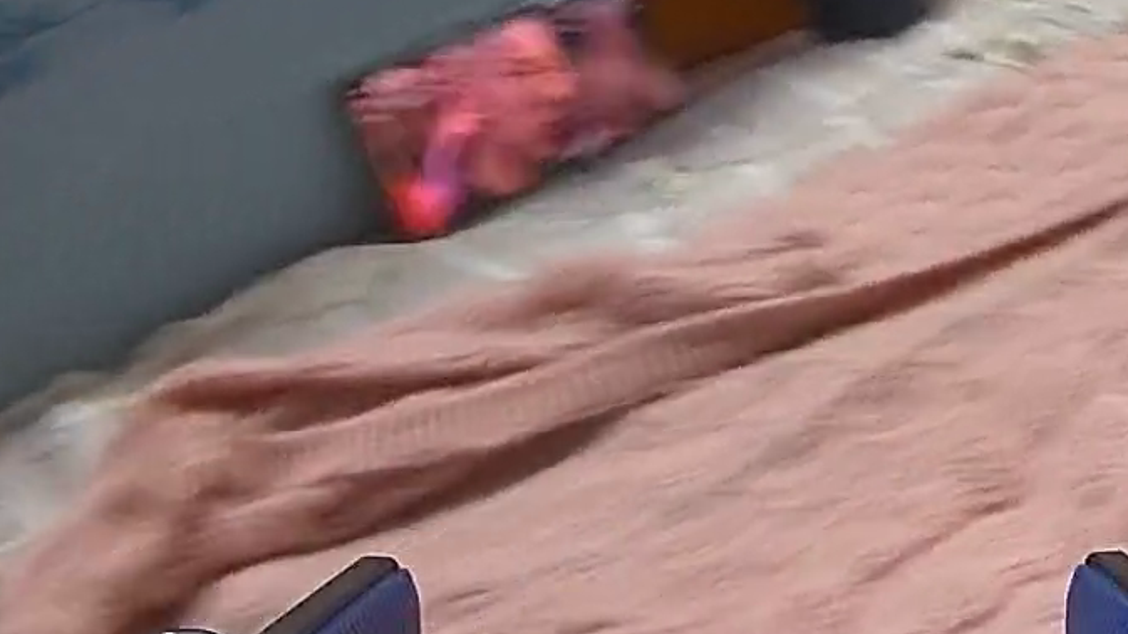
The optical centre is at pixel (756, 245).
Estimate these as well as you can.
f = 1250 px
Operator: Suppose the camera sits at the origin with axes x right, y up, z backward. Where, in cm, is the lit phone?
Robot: -10.3, 6.6, -52.4
